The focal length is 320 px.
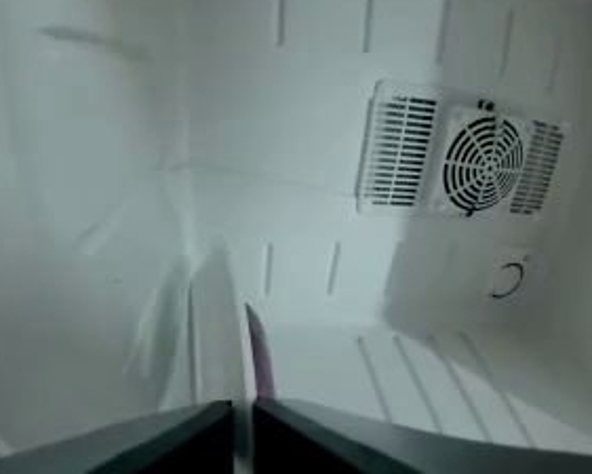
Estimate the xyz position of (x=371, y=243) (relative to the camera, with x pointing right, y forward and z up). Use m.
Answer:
(0.069, 0.294, -0.006)

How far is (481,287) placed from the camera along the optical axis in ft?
1.115

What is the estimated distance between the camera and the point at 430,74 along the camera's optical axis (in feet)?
0.750

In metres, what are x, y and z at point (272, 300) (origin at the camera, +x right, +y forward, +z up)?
(-0.022, 0.307, -0.062)

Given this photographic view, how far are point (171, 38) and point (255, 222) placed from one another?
0.505ft

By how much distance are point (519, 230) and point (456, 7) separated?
22.1 cm

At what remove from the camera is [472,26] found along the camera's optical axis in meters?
0.214

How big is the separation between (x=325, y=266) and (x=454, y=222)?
0.128 meters

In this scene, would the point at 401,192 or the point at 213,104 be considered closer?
the point at 213,104

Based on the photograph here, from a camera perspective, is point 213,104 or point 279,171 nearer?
point 213,104

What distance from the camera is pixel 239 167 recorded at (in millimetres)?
240

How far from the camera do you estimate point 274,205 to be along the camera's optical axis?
0.857ft

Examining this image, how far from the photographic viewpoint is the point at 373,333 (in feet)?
1.072

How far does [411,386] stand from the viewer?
0.888 feet

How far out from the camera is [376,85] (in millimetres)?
228

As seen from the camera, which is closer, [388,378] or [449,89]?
[449,89]

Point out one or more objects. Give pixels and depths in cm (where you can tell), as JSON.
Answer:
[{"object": "fan vent", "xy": [460, 156], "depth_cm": 26.0}, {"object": "eggplant", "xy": [260, 350]}]

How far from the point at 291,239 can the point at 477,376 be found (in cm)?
22.5
